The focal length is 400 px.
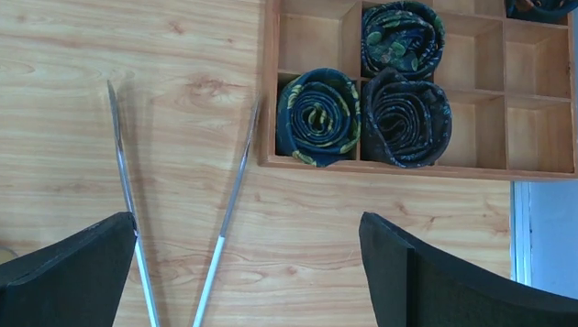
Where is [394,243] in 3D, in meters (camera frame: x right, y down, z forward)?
(0.030, 0.023, 0.114)

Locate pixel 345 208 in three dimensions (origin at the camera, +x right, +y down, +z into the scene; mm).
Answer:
(60, 48, 428)

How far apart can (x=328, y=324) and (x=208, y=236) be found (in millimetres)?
155

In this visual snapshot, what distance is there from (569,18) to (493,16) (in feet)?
0.289

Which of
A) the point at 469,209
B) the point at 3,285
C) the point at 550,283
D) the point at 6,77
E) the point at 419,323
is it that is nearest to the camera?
the point at 3,285

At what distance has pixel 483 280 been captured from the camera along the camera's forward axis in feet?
0.278

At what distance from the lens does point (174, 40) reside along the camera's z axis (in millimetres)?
404

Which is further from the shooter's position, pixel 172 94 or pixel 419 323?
pixel 172 94

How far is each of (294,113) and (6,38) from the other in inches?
11.35

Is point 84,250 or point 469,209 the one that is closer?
point 84,250

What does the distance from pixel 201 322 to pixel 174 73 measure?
25.2 cm

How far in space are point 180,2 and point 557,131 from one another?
44.4 cm

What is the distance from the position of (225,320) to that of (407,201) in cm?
23.4

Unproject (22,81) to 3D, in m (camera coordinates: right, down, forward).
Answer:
(-0.257, -0.080, 0.363)

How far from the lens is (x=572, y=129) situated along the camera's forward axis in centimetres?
45.3

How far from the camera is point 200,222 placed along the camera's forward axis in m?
0.389

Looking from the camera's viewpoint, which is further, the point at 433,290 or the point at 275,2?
the point at 275,2

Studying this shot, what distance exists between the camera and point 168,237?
1.247 feet

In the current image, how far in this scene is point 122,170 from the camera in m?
0.375

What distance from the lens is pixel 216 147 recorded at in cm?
40.2

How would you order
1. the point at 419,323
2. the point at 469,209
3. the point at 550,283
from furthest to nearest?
the point at 550,283 → the point at 469,209 → the point at 419,323

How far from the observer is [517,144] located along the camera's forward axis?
0.483 m

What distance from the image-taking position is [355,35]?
411 mm
